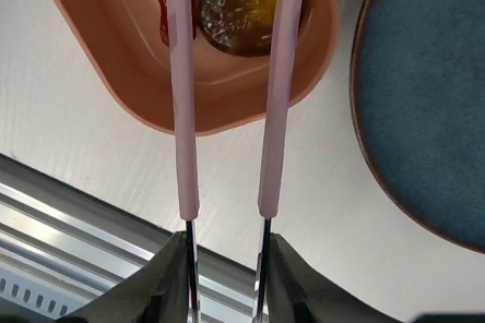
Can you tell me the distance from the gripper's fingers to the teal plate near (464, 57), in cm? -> 13.4 cm.
